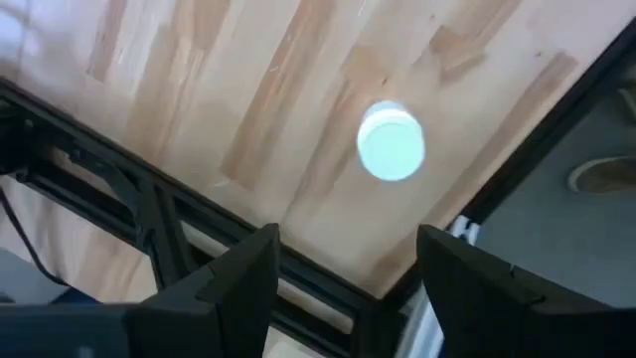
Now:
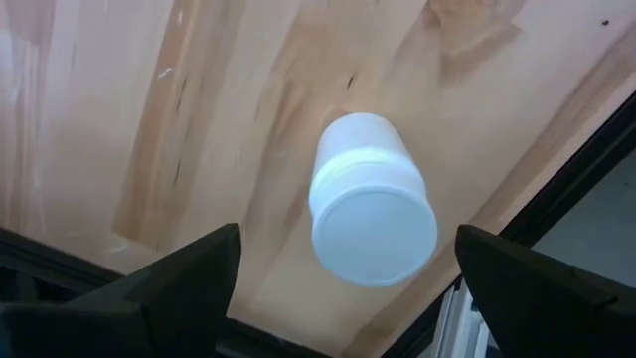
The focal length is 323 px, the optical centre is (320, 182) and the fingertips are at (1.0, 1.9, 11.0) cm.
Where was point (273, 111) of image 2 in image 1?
[335, 97]
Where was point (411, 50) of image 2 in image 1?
[422, 65]
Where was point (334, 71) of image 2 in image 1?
[375, 74]
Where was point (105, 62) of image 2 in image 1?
[240, 60]
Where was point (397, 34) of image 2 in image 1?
[414, 55]
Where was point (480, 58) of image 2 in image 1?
[464, 71]
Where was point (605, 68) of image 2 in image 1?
[541, 82]
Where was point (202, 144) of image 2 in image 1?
[288, 116]
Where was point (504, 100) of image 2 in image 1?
[478, 99]
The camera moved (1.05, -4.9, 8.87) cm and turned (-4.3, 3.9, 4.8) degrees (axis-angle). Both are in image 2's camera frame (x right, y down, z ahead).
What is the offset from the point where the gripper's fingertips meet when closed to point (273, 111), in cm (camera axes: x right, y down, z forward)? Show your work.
Same point in image 1: (335, 97)
Lens distortion: small
Without the rotation = (335, 97) rotated by (4.3, -3.9, -4.8) degrees = (305, 70)
Disparity in y = 70 - 111 = -41 px
Pixels from centre = 70 - 182 = -112 px
Depth = (focal length * move down - pixels from centre * move ahead) / disparity = (323 * (-4.9) - (-112) * 8.87) / (-41) = (-1582.7 - (-993.44)) / (-41) = -589.26 / (-41) = 14.4 cm
Right of the camera = (x - centre x) * depth / focal length = (273 - 320) * 14.4 / 323 = -2.1 cm
Down from the camera = (y - centre y) * depth / focal length = (111 - 182) * 14.4 / 323 = -3.2 cm
From the fingertips = (right, down, depth) - fingertips = (-2.1, -3.2, 14.4) - (1.0, 1.9, 11.0) = (-3.1, -5.1, 3.4) cm
Between the fingers? no
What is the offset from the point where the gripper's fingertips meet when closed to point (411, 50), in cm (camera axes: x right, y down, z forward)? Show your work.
Same point in image 1: (422, 65)
Lens distortion: small
Without the rotation = (422, 65) rotated by (4.3, -3.9, -4.8) degrees = (390, 32)
Disparity in x = 390 - 411 = -21 px
Pixels from centre = 390 - 320 = 70 px
Depth = (focal length * move right - pixels from centre * move ahead) / disparity = (323 * 1.05 - 70 * 8.87) / (-21) = (339.15 - 620.9) / (-21) = -281.75 / (-21) = 13.4 cm
Right of the camera = (x - centre x) * depth / focal length = (411 - 320) * 13.4 / 323 = 3.8 cm
Down from the camera = (y - centre y) * depth / focal length = (50 - 182) * 13.4 / 323 = -5.5 cm
From the fingertips = (right, down, depth) - fingertips = (3.8, -5.5, 13.4) - (1.0, 1.9, 11.0) = (2.8, -7.4, 2.4) cm
Between the fingers? no
